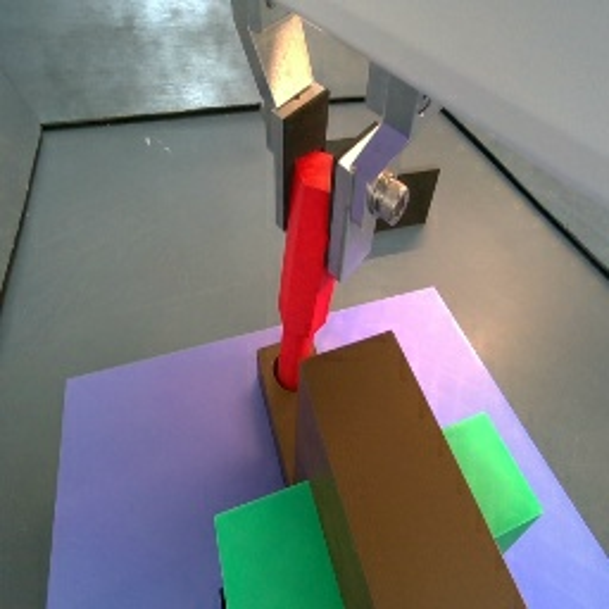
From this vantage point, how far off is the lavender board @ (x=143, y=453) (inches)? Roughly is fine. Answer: 7 in.
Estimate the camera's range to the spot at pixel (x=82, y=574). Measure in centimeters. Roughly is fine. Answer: 15 cm.
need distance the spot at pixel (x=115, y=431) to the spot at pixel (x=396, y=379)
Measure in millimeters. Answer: 141 mm.
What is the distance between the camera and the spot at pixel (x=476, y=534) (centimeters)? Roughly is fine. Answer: 9 cm.
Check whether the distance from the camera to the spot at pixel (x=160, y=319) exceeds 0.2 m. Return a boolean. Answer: True
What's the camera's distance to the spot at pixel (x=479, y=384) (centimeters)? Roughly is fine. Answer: 21 cm.
